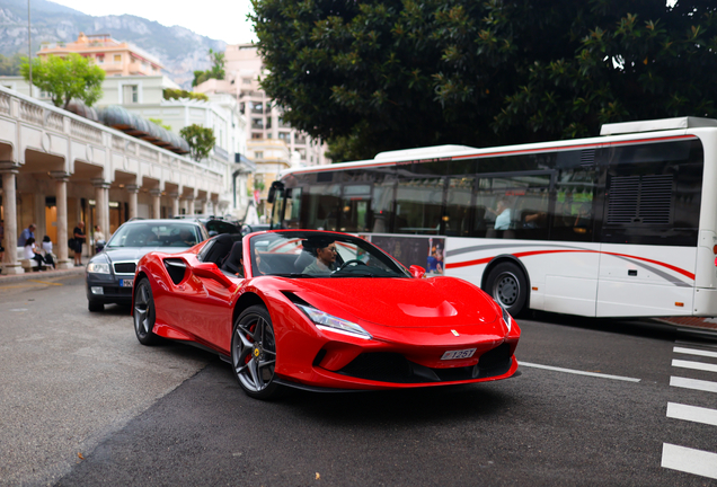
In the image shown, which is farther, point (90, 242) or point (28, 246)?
point (90, 242)

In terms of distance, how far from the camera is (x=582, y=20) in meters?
12.4

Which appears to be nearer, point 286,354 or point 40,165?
point 286,354

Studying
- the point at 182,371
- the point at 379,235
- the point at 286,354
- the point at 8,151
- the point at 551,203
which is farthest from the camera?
the point at 8,151

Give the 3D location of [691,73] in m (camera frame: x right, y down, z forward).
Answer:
(6.37, -3.24, 11.88)

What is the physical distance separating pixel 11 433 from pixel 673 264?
773 cm

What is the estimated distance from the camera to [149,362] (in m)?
6.05

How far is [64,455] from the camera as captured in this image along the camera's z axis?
3494 millimetres

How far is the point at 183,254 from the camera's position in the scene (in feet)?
21.3

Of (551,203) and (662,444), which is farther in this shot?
(551,203)

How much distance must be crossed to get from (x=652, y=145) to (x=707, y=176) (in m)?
0.90

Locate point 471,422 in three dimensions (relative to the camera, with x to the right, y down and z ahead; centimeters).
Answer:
(75, 118, 411)

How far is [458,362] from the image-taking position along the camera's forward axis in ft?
13.4

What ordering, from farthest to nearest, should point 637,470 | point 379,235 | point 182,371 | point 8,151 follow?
point 8,151 → point 379,235 → point 182,371 → point 637,470

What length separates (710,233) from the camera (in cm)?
793

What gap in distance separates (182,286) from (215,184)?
51867 millimetres

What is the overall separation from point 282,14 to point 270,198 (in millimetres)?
5186

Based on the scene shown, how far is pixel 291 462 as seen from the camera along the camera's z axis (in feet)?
11.1

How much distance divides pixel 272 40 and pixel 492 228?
9.56 metres

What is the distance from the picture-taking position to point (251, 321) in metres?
4.69

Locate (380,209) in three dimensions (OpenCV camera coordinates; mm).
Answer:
(457, -715, 12938)

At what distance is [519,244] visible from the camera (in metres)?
10.3

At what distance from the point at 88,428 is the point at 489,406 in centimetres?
273
